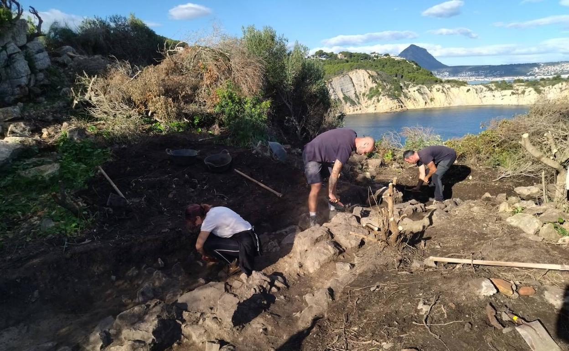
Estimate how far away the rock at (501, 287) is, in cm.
296.5
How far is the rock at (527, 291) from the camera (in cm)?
290.0
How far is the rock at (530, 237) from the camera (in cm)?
375.0
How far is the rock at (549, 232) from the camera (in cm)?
368.0
